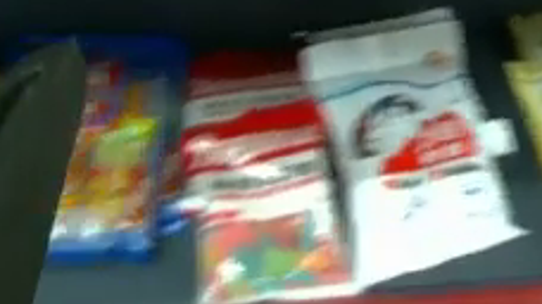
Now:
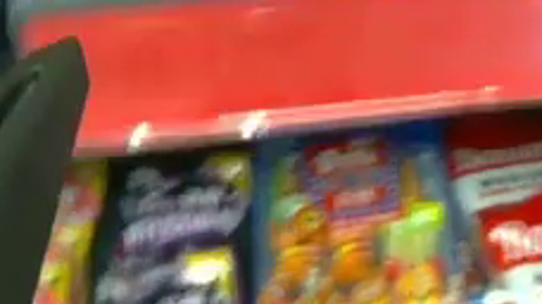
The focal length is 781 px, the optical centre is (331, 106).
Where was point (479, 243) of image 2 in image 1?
[180, 154]
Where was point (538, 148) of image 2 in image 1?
[267, 78]
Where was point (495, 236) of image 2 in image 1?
[189, 147]
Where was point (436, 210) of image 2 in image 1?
[148, 125]
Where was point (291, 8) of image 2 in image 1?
out of view
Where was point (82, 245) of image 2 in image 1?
out of view
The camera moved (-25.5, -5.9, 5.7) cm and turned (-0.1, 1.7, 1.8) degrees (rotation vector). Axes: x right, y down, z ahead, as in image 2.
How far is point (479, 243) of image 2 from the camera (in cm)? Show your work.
Match in image 1: (180, 154)
Lens distortion: small
Corrected for the turn = (180, 154) rotated by (0.1, -1.7, -1.8) degrees = (157, 158)
Shift in x = 157 - 479 = -322 px
Pixels from centre = 157 - 331 = -174 px
Depth = (focal length × move right - pixels from centre × move ahead) / shift = (781 × (-25.5) - (-174) × 5.7) / (-322) = (-19915.5 - (-991.8)) / (-322) = -18923.7 / (-322) = 58.8 cm
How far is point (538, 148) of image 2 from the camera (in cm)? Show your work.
Match in image 1: (267, 78)
Lens distortion: small
Corrected for the turn = (267, 78) rotated by (0.1, -1.7, -1.8) degrees = (243, 79)
Shift in x = 243 - 538 = -295 px
Pixels from centre = 243 - 331 = -88 px
Depth = (focal length × move right - pixels from centre × move ahead) / shift = (781 × (-25.5) - (-88) × 5.7) / (-295) = (-19915.5 - (-501.6)) / (-295) = -19413.9 / (-295) = 65.8 cm
